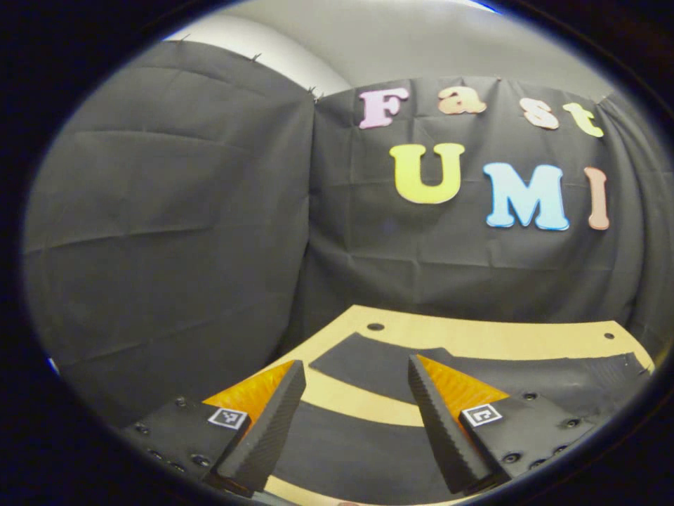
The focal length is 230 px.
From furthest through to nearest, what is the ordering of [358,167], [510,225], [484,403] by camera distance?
[358,167] > [510,225] > [484,403]

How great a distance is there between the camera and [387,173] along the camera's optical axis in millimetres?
1081

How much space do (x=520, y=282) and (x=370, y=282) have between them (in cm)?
77.7

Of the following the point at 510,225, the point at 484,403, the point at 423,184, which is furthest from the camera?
the point at 423,184

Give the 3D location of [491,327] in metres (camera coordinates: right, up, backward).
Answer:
(0.645, -0.356, -0.734)

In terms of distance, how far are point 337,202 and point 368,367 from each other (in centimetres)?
100.0

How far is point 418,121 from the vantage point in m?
0.940

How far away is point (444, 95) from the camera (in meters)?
0.826

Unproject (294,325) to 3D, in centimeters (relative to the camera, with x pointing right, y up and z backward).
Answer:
(-31.3, -58.7, -152.9)

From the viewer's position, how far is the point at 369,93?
105.1cm

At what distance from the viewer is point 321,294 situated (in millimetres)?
1403

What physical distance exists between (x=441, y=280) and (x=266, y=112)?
136.9 cm

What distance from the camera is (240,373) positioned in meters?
1.081

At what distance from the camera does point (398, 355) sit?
2.046 ft

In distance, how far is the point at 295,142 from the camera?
1236 millimetres

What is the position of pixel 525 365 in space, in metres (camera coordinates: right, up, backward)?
(0.580, -0.401, -0.428)

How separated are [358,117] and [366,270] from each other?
1047mm

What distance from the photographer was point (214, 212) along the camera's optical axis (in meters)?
0.909

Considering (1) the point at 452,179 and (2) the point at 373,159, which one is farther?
(2) the point at 373,159

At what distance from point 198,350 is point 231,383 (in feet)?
1.186

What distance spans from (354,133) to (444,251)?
924mm

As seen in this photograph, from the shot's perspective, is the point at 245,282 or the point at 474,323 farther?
the point at 245,282

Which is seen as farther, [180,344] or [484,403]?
[180,344]
